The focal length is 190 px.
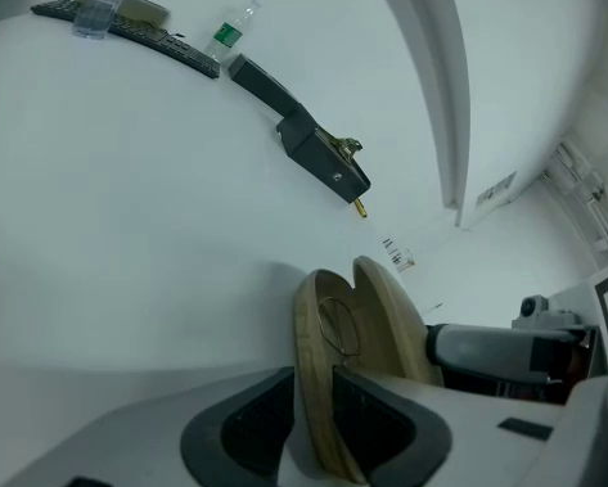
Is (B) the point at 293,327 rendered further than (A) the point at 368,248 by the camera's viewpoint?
No

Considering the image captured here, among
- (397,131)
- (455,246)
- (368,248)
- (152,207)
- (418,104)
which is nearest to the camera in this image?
(152,207)

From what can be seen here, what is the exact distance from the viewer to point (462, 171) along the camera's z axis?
122.6 centimetres

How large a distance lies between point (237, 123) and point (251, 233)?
22.8 centimetres

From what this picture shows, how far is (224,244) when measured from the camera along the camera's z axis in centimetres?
13.4

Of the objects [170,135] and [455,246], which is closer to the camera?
[170,135]

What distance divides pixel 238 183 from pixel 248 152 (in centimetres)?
8.9

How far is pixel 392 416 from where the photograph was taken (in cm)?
4.6

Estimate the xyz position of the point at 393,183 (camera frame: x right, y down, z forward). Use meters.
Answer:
(0.645, -0.453, 1.319)

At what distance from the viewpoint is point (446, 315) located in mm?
2127

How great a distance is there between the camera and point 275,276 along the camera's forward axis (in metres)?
0.15

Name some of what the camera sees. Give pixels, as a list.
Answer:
- glasses case (324,345)

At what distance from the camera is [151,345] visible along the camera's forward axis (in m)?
0.07

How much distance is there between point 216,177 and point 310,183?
228mm

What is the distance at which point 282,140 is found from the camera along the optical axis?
0.40m

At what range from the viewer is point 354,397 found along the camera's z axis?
6.9 cm

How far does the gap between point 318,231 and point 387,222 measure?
172.0cm

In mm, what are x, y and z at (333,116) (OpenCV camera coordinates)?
(124, -567, 791)
